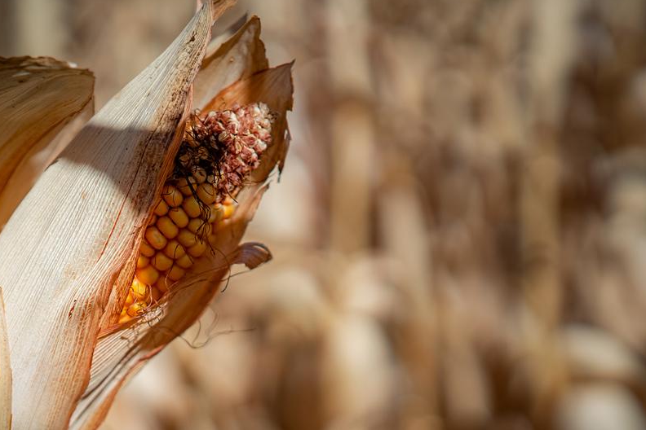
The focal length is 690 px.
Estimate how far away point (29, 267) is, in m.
0.22
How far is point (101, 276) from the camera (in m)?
0.23
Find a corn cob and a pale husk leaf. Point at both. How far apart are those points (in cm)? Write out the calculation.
Corn cob: at (196, 199), depth ≈ 24.9 cm
Pale husk leaf: at (231, 62), depth ≈ 27.3 cm
Gap in the image plane ≈ 5.5 cm
Depth gap = 27.3 − 24.9 = 2.4 cm
Total distance = √(gap in the image plane² + depth gap²) = √(5.5² + 2.4²) = 6.0 cm
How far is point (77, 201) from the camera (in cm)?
22.8
